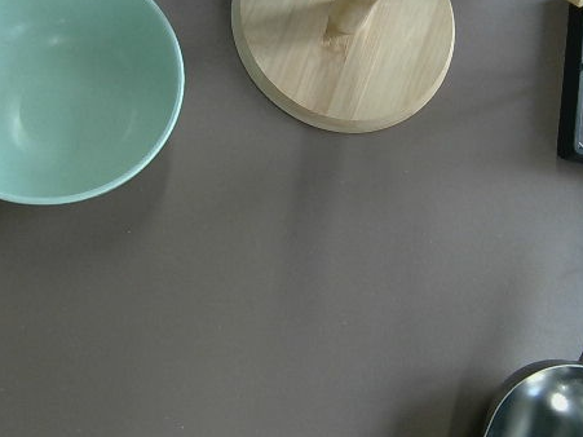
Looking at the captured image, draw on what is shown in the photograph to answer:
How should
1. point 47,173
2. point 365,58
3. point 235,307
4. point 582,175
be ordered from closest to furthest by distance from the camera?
point 47,173 → point 235,307 → point 365,58 → point 582,175

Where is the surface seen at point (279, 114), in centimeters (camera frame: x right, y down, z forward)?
(-0.7, -6.7, 38.2)

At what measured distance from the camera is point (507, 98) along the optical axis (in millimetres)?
410

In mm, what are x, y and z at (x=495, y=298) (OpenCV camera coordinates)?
(132, 52, 385)

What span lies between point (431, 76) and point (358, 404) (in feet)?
0.70

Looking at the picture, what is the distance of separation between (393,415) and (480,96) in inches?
8.63

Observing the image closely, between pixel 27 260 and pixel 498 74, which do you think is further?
pixel 498 74

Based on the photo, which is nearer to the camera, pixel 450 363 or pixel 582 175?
pixel 450 363

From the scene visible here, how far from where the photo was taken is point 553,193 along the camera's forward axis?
404 millimetres

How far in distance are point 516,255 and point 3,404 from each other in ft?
1.05

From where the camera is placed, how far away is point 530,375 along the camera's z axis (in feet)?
1.11

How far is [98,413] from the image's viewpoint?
13.26 inches

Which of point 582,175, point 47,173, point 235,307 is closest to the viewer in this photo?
point 47,173

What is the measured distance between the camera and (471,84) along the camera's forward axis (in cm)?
40.7

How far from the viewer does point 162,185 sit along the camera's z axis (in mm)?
363

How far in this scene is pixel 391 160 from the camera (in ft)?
1.28

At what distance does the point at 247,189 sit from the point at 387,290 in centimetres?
10.8

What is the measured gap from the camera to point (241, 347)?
354 millimetres

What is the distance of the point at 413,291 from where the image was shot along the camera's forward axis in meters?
0.38

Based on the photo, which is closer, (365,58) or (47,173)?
(47,173)

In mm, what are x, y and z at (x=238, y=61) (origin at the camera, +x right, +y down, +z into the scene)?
(-34, -101, 383)

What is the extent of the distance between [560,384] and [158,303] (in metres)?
0.24

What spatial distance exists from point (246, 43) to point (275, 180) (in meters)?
0.09
